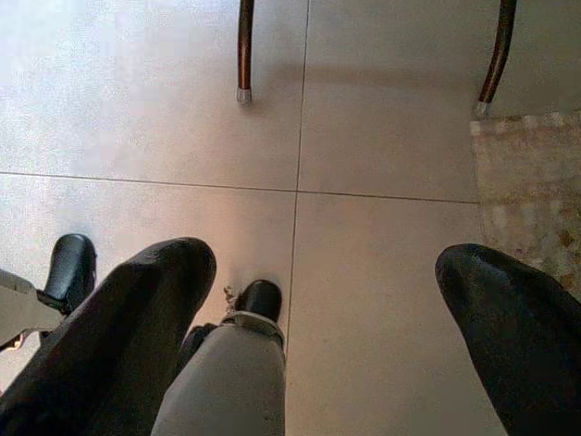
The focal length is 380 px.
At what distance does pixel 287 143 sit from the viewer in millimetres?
652

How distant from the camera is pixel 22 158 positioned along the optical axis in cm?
65.2

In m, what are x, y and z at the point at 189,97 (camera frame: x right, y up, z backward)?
(-0.178, 0.211, -0.656)

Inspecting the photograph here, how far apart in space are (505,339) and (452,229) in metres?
0.63

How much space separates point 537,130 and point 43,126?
870 mm

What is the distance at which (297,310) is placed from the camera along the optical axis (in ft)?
2.09

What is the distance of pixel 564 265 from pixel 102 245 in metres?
0.80

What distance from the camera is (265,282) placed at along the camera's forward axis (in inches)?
24.88

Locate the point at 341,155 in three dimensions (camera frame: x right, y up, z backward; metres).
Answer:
(0.089, 0.109, -0.651)

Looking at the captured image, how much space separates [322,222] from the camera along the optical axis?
2.118ft

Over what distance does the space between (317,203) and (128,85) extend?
39.4 centimetres

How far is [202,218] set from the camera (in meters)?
0.65

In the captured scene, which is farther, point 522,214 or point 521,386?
point 522,214

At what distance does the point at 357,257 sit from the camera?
0.64m

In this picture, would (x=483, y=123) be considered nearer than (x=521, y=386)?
No

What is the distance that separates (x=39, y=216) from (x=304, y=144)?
47.5 centimetres

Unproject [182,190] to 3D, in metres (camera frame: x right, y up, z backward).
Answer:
(-0.186, 0.047, -0.647)

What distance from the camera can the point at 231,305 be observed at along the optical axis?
63.6 centimetres

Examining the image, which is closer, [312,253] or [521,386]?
[521,386]

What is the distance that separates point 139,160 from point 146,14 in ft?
0.87

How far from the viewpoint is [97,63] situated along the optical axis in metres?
0.66
